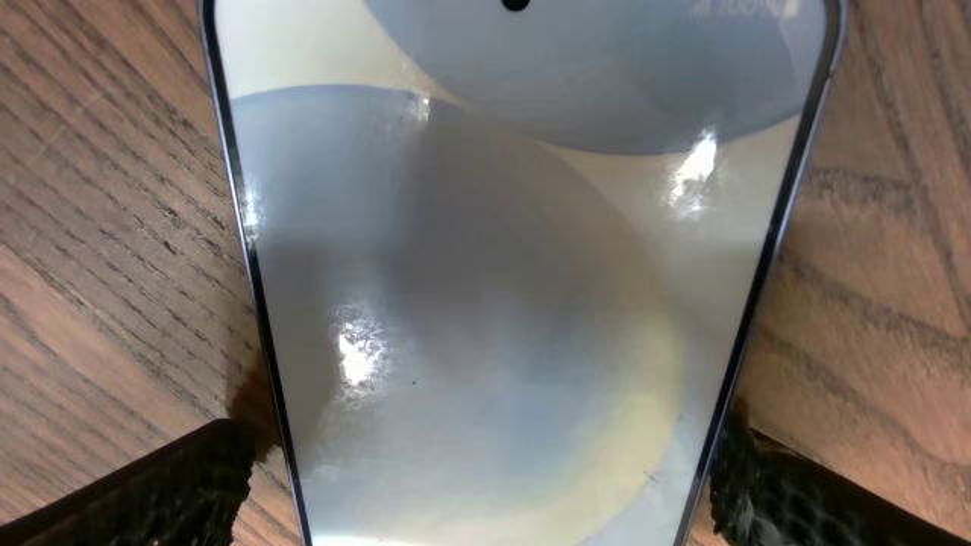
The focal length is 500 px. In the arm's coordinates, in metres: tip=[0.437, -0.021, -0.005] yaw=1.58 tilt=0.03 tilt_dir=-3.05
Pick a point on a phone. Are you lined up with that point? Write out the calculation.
Phone: at (518, 161)
Spot straight below the gripper: (481, 448)
Error right in the picture: about 0.005 m
Error up in the picture: about 0.057 m
Picture right, in the arm's axes = (cos(yaw), sin(yaw)) = (cos(1.58), sin(1.58)) = (-0.009, 1.000)
Picture up, in the arm's axes = (-sin(yaw), cos(yaw)) = (-1.000, -0.009)
Move = error right * picture right + error up * picture up = 0.005 * (-0.009, 1.000) + 0.057 * (-1.000, -0.009) = (-0.057, 0.004) m
New position = tip + move = (0.437, -0.021) + (-0.057, 0.004) = (0.380, -0.017) m
Distance to move = sqrt((-0.057)^2 + 0.004^2) = 0.057 m
Lined up (within 0.02 m)? 0.057 >= 0.02, so no
